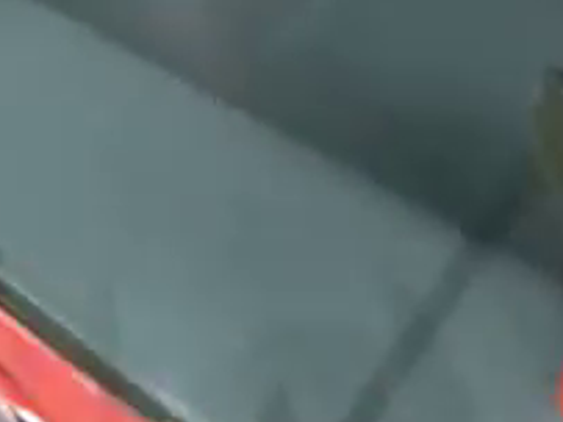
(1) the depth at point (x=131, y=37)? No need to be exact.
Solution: 41 cm
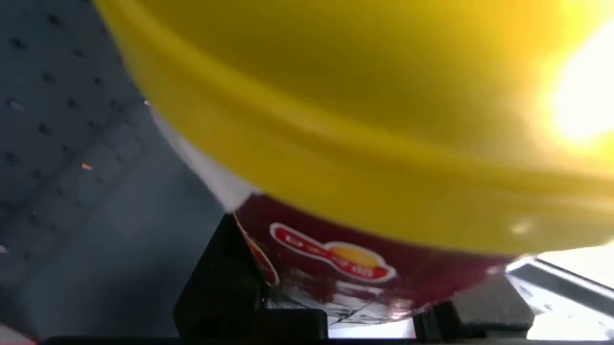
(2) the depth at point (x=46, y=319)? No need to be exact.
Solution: 21 cm
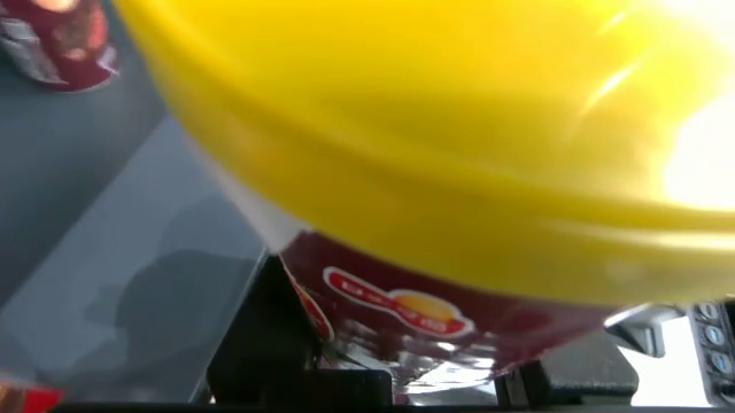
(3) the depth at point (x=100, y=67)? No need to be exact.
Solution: 28 cm
